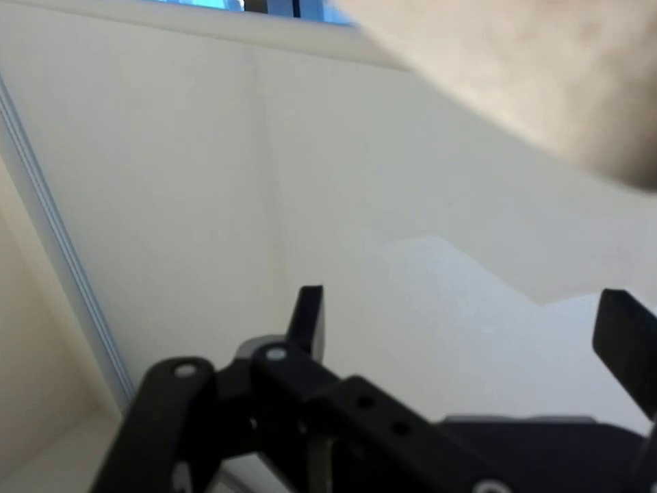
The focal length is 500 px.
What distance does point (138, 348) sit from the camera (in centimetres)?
148.7

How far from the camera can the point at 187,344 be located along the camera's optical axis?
1268 millimetres

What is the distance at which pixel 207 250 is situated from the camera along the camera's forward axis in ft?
3.305

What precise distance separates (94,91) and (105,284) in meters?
0.601

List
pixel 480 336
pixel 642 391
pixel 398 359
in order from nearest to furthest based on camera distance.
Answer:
1. pixel 642 391
2. pixel 480 336
3. pixel 398 359

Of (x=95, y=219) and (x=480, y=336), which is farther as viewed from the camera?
(x=95, y=219)

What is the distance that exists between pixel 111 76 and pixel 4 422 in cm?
118.0

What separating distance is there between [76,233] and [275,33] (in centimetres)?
95.0

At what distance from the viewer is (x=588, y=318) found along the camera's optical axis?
55.9cm

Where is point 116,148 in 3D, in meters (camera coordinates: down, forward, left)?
(-0.197, 1.045, 0.425)

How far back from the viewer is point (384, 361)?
2.701 feet

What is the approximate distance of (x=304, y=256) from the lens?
82.8 cm

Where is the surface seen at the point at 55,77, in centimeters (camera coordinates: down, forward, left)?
(-34.4, 106.9, 55.4)

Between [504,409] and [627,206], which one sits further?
[504,409]

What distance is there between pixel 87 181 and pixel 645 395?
4.107 ft

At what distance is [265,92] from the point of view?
720 millimetres

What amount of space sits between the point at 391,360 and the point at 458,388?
0.118 m

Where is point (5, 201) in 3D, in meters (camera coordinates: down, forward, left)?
(-0.115, 1.356, 0.825)

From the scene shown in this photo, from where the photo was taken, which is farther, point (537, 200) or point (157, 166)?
point (157, 166)

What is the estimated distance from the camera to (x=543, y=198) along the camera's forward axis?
0.531m

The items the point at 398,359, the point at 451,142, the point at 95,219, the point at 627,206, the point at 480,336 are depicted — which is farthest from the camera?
the point at 95,219

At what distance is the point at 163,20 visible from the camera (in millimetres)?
788

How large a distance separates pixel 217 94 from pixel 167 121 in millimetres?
159
